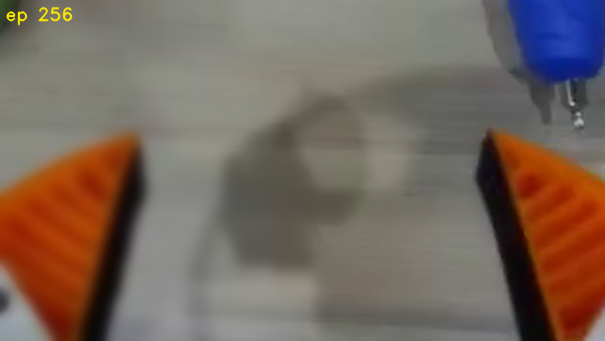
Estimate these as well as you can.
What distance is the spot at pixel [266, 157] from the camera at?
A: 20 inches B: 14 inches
B: 14 inches
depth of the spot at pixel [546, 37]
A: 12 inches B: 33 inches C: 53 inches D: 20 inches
A: 12 inches
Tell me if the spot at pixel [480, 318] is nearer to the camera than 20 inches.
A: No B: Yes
B: Yes
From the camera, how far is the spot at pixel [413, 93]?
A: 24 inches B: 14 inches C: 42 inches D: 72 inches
B: 14 inches
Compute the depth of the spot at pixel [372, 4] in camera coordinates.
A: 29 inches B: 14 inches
B: 14 inches
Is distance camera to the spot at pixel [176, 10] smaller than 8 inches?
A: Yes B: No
B: No
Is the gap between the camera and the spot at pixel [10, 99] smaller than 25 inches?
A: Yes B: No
A: Yes
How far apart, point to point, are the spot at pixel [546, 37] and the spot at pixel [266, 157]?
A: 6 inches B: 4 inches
A: 6 inches
